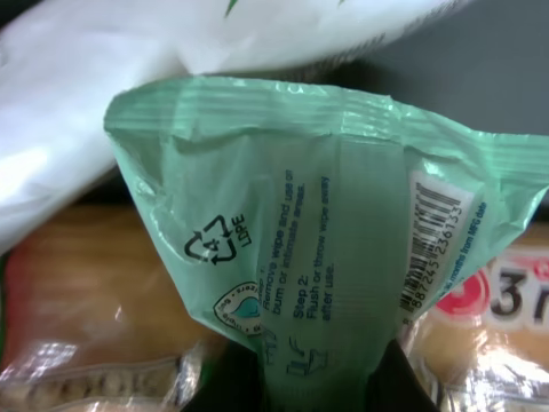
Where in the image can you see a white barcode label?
[436, 239]

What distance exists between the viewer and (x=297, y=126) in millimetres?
63

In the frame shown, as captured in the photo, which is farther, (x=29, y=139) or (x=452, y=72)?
(x=452, y=72)

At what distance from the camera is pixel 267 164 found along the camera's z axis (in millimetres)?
64

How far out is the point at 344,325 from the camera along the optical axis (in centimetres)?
6.6

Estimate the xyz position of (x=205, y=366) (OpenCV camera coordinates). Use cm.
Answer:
(-1.3, 3.0, 7.1)

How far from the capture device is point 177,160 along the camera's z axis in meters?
0.064

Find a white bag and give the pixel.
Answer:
(166, 57)

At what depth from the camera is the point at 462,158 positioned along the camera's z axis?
2.52 inches

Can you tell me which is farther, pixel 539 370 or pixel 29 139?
pixel 539 370

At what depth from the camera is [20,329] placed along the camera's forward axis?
114 millimetres

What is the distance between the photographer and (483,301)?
0.321ft

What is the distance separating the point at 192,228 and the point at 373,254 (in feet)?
0.106

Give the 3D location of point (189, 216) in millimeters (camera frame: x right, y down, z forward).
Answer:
(-15, 2, 67)

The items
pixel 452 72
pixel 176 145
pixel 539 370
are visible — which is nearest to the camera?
pixel 176 145

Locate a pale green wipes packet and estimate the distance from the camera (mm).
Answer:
(315,218), 63 mm

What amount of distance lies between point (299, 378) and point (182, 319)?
0.053 meters

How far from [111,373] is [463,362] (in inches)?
3.99

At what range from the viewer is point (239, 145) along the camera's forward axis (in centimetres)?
6.4
